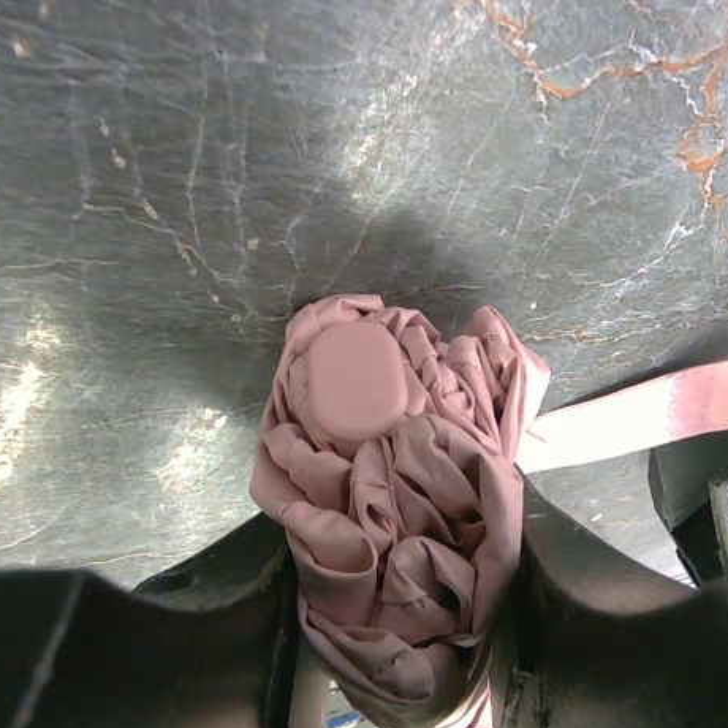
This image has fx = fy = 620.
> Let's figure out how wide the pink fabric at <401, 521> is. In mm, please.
Around 42 mm.
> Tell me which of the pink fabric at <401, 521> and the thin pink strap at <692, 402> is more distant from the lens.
The thin pink strap.
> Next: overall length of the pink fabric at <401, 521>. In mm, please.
Around 60 mm.
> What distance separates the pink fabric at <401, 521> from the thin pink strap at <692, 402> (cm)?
Around 15.8 cm.
